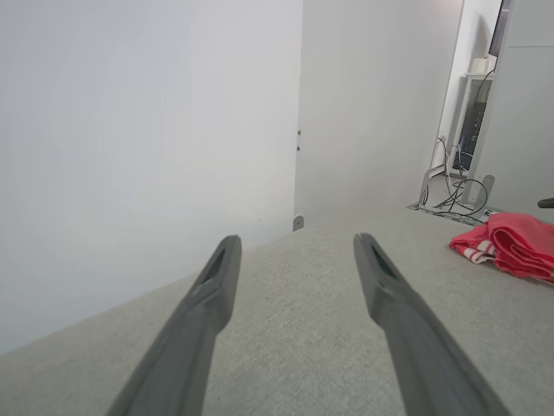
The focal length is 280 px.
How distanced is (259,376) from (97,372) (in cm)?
11.4

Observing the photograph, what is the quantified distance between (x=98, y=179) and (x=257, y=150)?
0.27 metres

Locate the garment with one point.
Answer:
[537, 249]

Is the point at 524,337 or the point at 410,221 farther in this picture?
the point at 410,221

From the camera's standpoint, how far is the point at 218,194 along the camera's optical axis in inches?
20.84

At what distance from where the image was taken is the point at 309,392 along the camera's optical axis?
0.18m

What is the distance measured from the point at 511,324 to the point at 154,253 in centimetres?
47.8

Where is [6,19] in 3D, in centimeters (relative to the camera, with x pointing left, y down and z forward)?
(27.3, -18.9, 28.0)

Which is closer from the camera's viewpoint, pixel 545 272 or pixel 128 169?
pixel 545 272

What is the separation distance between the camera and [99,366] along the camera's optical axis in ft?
0.69

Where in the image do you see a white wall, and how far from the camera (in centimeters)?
(105, 145), 38.4 centimeters

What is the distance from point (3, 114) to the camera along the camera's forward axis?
308 millimetres

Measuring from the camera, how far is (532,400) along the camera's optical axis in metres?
0.17

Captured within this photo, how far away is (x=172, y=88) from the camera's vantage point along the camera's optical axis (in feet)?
1.37

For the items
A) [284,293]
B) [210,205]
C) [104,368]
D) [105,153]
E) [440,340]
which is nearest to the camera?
[440,340]

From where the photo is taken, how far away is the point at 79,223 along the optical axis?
394mm

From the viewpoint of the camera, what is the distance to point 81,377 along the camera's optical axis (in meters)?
0.20

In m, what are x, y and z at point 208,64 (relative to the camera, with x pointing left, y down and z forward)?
(0.107, -0.223, 0.439)

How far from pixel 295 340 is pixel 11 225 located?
35.7cm
